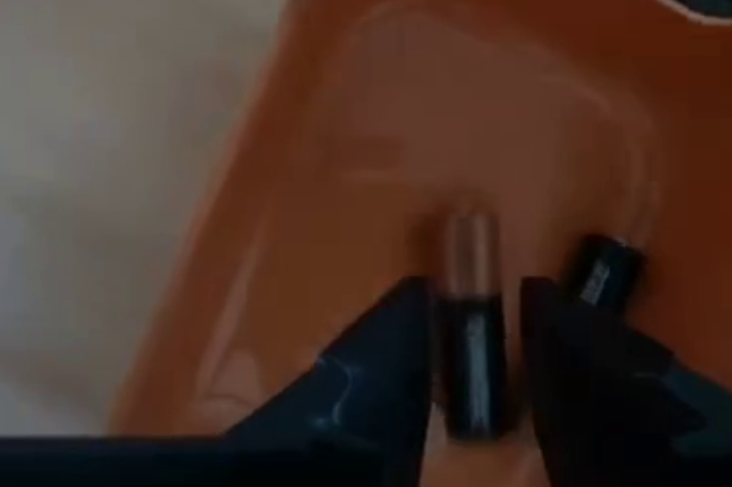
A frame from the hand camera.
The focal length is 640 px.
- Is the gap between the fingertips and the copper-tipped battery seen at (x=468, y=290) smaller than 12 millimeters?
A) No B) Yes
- A) No
